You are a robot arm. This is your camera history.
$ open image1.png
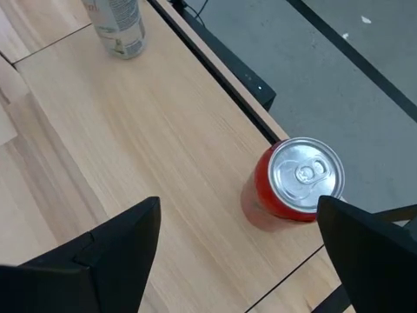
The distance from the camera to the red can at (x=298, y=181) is 19.4 cm.
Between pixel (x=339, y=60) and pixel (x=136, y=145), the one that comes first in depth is pixel (x=136, y=145).
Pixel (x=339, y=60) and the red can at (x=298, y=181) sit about 145.6 cm from each other.
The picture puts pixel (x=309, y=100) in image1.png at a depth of 133.5 cm.
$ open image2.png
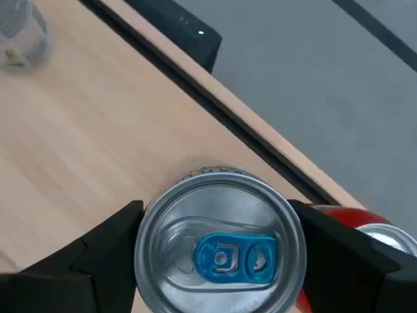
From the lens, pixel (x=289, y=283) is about 8.7 cm away.
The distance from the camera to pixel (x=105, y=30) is 26.0 cm.
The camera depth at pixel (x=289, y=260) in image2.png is 8.9 cm.
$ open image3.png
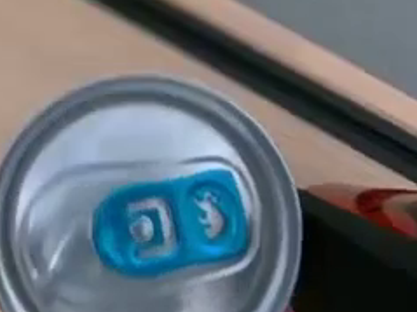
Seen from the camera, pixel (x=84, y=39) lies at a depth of 22.3 cm.
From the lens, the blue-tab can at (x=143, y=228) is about 9.1 cm away.
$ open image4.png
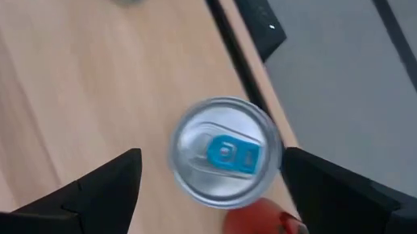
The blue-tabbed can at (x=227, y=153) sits 12.4 cm from the camera.
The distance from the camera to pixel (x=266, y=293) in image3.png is 9.3 cm.
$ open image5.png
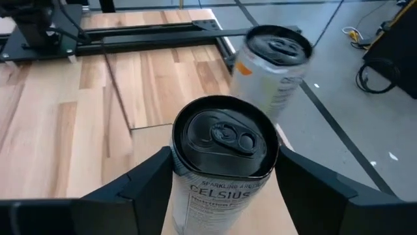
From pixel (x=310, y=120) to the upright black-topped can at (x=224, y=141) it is 156.8 cm.
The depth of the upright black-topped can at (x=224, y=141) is 10.4 cm.
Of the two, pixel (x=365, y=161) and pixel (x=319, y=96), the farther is pixel (x=319, y=96).
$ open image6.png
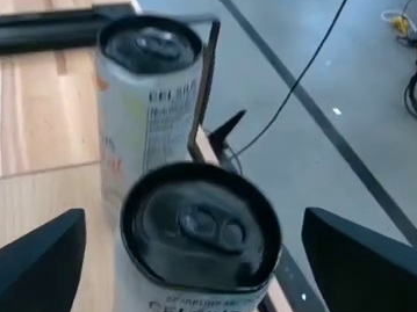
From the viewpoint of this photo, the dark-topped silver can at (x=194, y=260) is 10.9 cm away.
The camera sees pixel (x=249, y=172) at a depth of 152.7 cm.
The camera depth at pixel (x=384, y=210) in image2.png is 122.2 cm.
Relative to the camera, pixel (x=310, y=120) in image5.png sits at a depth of 149.5 cm.
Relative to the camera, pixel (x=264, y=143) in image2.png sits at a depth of 29.5 cm.
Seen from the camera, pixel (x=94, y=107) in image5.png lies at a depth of 36.3 cm.
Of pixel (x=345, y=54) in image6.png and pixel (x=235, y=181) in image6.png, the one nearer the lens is pixel (x=235, y=181) in image6.png.
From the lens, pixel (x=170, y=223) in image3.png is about 9.2 cm away.
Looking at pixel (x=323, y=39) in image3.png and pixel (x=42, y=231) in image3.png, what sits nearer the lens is pixel (x=42, y=231) in image3.png.
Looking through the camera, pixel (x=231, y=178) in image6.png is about 13.3 cm away.
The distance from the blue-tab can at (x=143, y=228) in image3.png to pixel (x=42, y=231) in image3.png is 1.6 cm.
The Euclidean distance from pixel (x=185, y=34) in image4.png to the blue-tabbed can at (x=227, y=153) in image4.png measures 17.2 cm.
